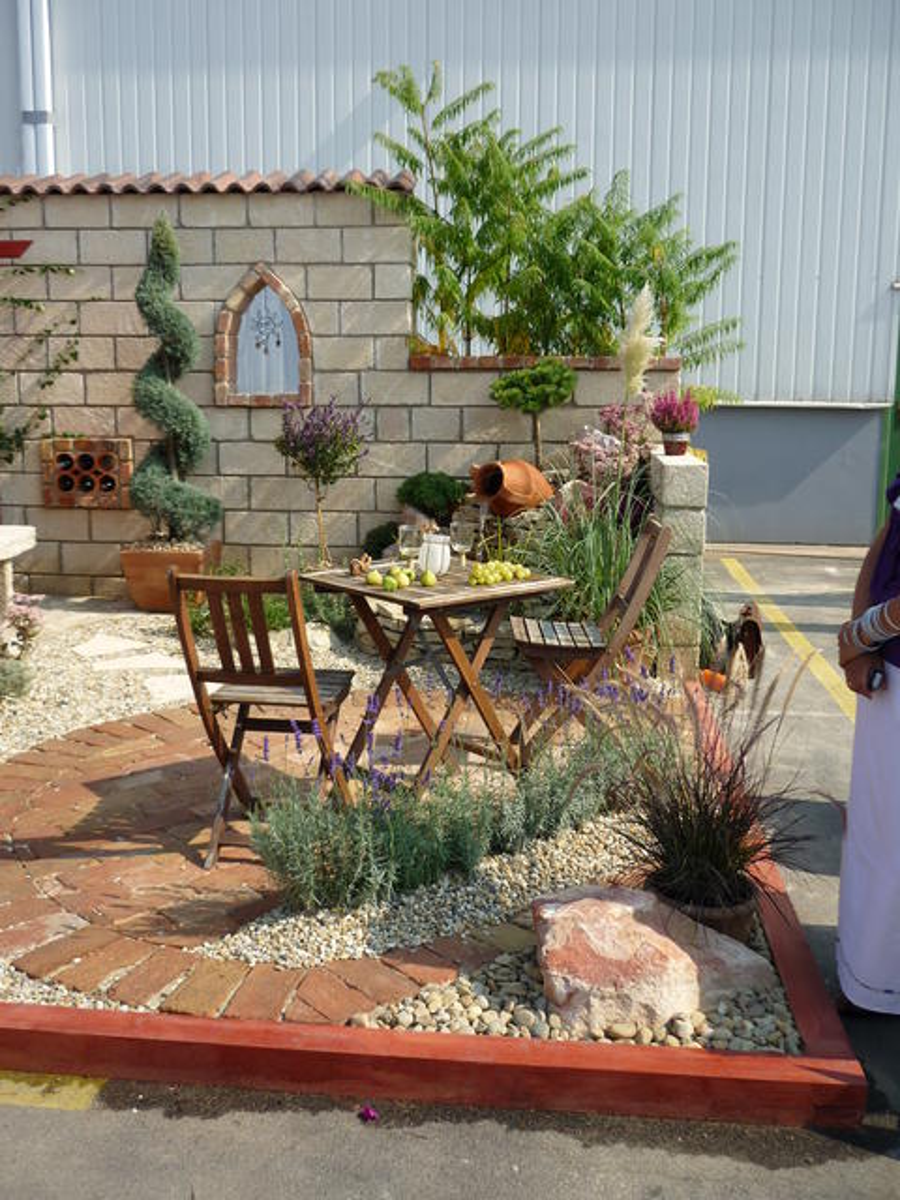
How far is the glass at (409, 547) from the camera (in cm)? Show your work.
Edges: (410, 524), (407, 565)
True size ≈ 16.0 cm
Size in pixels = sqrt((410 - 407)^2 + (565 - 524)^2) = 41 px
Focal length ≈ 1150 px
Distance = focal length * true size / size in pixels = 1150 * 16.0 / 41 = 448.8 cm
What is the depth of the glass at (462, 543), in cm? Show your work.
Edges: (464, 520), (463, 566)
True size ≈ 16.6 cm
Size in pixels = sqrt((464 - 463)^2 + (566 - 520)^2) = 46 px
Distance = focal length * true size / size in pixels = 1150 * 16.6 / 46 = 415.0 cm
